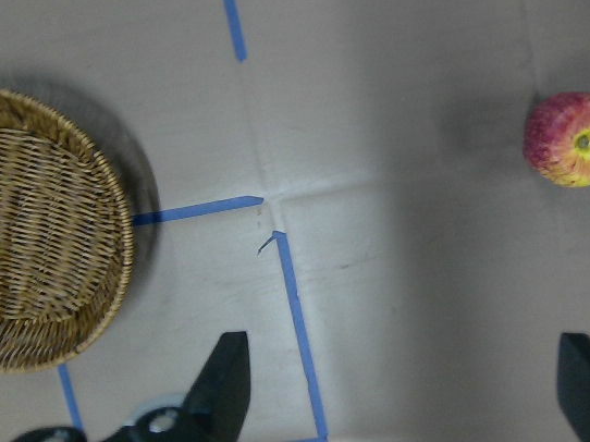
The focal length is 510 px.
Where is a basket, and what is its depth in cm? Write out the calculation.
Position in the image: (66, 230)
Endpoints: (66, 119), (66, 359)
Apparent span = 359 - 119 = 240 px
True span ≈ 20.3 cm
Depth = focal length × true span / apparent span = 510 × 20.3 / 240 = 43.1 cm
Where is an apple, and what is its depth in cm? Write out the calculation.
Position in the image: (574, 129)
Endpoints: (574, 93), (574, 186)
Apparent span = 186 - 93 = 93 px
True span ≈ 6.7 cm
Depth = focal length × true span / apparent span = 510 × 6.7 / 93 = 36.7 cm
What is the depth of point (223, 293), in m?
0.452
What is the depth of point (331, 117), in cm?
42.2
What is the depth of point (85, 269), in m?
0.450
